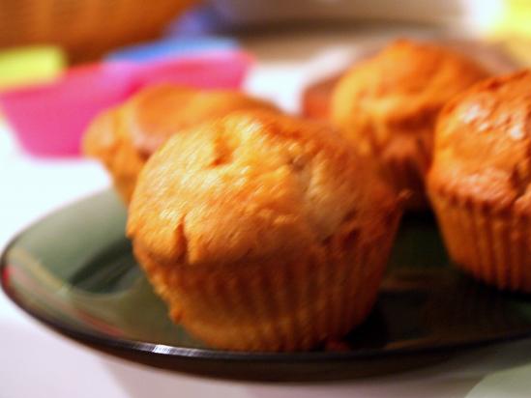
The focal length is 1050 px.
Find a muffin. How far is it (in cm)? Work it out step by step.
Pixel: (262, 231)
Opposite edges: (132, 200), (386, 260)
Size in pixels = √((386 − 132)² + (260 − 200)²) = 261 px
True size ≈ 7.2 cm
Distance = focal length × true size / size in pixels = 1050 × 7.2 / 261 = 29.0 cm
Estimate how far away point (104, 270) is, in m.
0.33
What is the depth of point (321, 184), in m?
0.29
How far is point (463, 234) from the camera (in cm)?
31.9
